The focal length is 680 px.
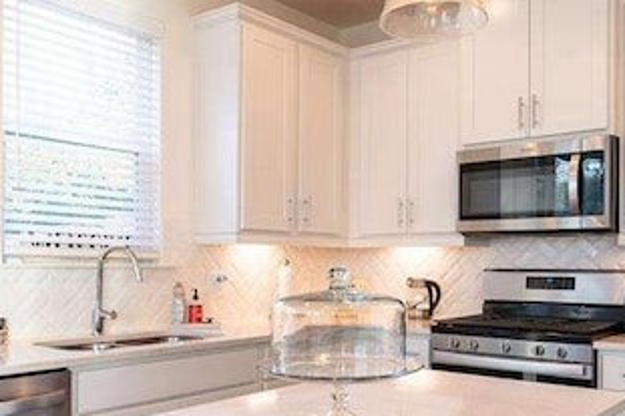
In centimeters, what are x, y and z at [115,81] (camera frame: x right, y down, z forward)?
(-95, -60, 337)

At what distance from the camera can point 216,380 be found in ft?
9.69

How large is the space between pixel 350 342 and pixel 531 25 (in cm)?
235

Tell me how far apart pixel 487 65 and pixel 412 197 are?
32.2 inches

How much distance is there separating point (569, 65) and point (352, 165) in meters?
1.39

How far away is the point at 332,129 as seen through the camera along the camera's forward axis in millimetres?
4130

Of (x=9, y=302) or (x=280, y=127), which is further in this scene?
(x=280, y=127)

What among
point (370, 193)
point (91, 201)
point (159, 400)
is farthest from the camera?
point (370, 193)

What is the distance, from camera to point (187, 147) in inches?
144

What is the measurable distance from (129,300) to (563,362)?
2025mm

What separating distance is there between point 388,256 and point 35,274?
7.23ft

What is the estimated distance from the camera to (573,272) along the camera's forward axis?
3486 mm

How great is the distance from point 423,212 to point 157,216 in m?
1.46

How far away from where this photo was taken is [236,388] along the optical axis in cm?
306

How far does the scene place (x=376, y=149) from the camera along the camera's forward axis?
4.11m

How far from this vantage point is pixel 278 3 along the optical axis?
4.28m

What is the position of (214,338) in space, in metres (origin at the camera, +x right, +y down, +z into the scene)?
(-0.44, 0.59, 3.03)

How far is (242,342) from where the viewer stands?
309 centimetres

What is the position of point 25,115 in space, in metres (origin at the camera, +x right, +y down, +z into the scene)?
(-1.23, -0.39, 2.98)

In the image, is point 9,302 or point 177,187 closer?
point 9,302

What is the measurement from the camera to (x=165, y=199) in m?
3.51

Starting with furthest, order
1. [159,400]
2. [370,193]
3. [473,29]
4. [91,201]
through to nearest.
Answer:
[370,193] > [91,201] > [159,400] > [473,29]
